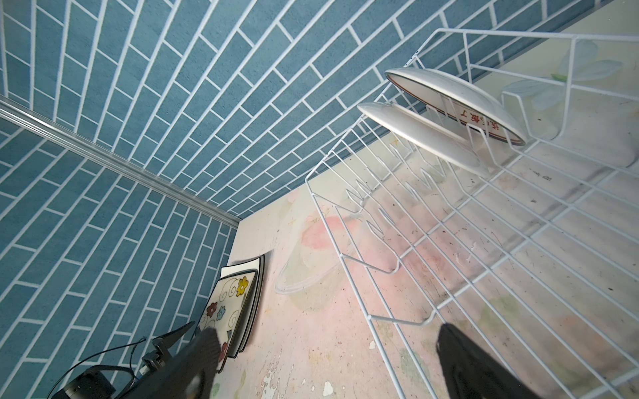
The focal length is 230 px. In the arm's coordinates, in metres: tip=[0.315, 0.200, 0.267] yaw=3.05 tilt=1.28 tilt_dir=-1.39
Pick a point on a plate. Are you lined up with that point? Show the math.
Plate: pixel (424, 83)
Spot straight below the gripper: (482, 381)
Offset right in the image ~ 0.084 m (measured in the arm's xy plane; from this camera angle, the point appears left of the landing spot)
Offset up in the image ~ 0.229 m
Image right, in the arm's axes = (cos(yaw), sin(yaw)) = (cos(3.05), sin(3.05)) = (-0.996, 0.091)
Image up, in the arm's axes = (-sin(yaw), cos(yaw)) = (-0.091, -0.996)
Move = offset right * image right + offset up * image up = 0.084 * (-0.996, 0.091) + 0.229 * (-0.091, -0.996) = (-0.105, -0.220) m
New position = tip + move = (0.315, 0.200) + (-0.105, -0.220) = (0.210, -0.020) m
Distance to move = sqrt((-0.105)**2 + (-0.220)**2) = 0.244 m
Lined up (within 0.02 m)? 0.244 >= 0.02, so no
